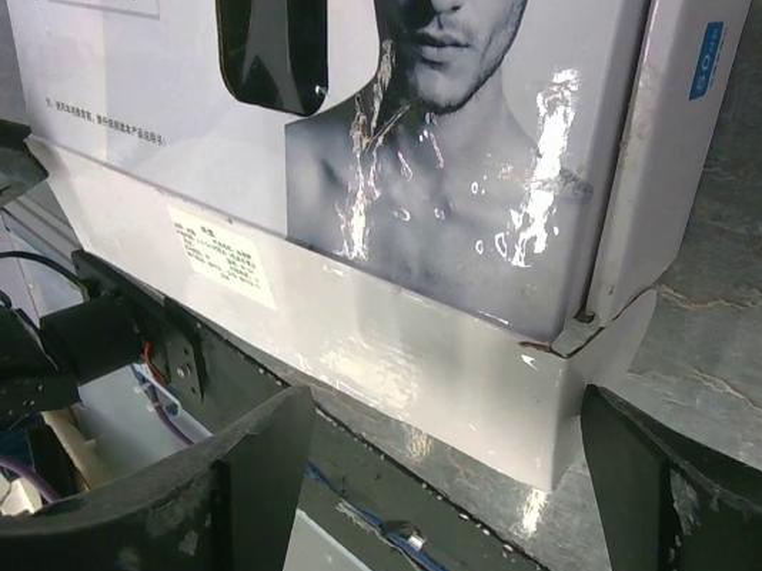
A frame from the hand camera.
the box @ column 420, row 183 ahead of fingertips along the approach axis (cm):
3
